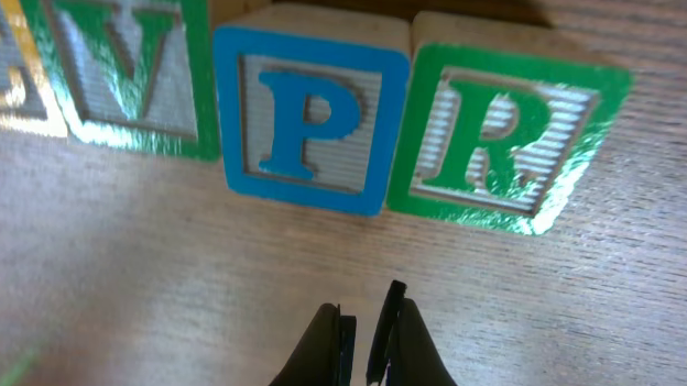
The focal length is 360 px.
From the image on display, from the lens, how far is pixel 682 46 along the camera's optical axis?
7.1 cm

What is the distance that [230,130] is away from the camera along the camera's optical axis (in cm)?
6.3

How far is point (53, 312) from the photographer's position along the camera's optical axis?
160 mm

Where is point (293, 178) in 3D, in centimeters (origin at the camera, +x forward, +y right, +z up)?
(6.7, -0.9, 0.3)

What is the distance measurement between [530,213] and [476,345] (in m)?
0.09

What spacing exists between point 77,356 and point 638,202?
0.24 m

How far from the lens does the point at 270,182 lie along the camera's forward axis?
6.8 centimetres

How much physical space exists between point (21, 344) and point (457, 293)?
216 millimetres

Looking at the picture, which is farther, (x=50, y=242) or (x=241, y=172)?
(x=50, y=242)

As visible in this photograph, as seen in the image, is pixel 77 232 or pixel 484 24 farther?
pixel 77 232

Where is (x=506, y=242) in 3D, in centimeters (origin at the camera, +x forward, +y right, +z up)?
(10.3, 4.8, -1.4)

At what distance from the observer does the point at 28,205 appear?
0.406ft

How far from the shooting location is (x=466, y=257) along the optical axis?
0.11 meters

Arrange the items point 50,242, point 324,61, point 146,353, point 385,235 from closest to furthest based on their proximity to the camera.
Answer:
point 324,61
point 385,235
point 50,242
point 146,353

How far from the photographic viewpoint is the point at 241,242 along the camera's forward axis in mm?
119

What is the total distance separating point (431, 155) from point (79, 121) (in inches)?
2.57

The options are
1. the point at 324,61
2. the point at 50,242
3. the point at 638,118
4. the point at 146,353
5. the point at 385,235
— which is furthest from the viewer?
the point at 146,353

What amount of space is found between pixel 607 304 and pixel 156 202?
146 millimetres

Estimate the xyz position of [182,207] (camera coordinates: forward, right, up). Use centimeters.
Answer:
(11.4, -5.1, -0.5)

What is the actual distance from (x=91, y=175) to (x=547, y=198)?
126 mm

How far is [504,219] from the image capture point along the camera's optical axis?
0.07 meters

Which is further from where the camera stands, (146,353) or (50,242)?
(146,353)

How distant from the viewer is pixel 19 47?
6.0 cm
